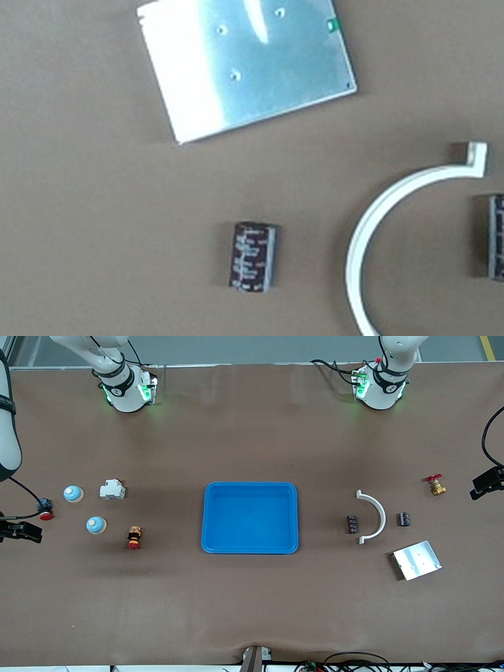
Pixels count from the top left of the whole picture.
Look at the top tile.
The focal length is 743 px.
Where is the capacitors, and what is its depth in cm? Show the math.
Pixel: (252, 256)
Edges: (249, 290), (257, 221)
Apparent span = √((257 - 249)² + (290 - 221)²) = 69 px
Physical span ≈ 4.9 cm
Distance = focal length × physical span / apparent span = 743 × 4.9 / 69 = 52.8 cm
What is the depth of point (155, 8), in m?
0.509
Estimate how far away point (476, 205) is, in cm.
56.1
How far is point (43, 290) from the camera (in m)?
0.554
